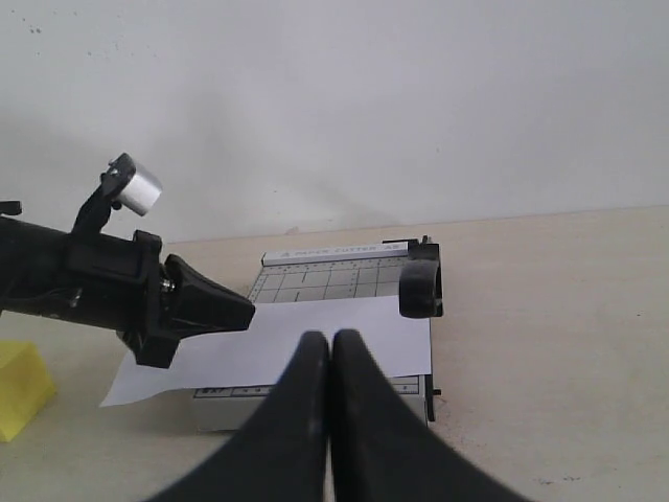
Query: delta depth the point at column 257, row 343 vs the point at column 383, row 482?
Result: 37.7 centimeters
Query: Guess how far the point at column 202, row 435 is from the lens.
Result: 41.0 centimeters
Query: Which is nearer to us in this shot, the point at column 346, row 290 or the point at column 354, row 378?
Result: The point at column 354, row 378
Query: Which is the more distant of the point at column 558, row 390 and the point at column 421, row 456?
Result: The point at column 558, row 390
